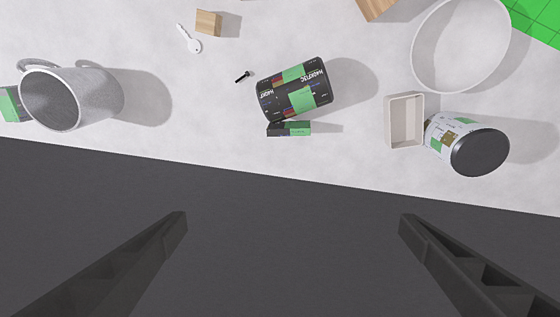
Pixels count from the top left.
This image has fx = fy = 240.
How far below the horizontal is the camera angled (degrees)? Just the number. 66
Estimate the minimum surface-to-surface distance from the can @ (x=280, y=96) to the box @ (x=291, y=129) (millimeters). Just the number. 7
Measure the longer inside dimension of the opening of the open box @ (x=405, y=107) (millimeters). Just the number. 87
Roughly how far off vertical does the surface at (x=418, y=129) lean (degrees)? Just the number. 1
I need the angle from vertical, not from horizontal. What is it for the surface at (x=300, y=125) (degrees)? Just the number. 1
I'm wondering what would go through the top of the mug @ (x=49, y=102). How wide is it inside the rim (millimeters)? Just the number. 92
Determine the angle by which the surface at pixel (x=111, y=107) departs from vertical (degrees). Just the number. 2
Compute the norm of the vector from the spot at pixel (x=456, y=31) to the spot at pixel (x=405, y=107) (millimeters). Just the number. 128
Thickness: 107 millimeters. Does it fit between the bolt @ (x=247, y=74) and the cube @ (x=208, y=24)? no
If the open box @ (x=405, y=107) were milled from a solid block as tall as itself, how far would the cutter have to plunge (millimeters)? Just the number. 28
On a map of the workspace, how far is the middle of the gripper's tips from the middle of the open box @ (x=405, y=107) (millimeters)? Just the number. 182
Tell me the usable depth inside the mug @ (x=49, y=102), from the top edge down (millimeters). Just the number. 96
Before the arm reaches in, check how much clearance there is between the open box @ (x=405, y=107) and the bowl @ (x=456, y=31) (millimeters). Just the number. 10
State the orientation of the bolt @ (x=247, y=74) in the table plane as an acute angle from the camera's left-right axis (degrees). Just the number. 33
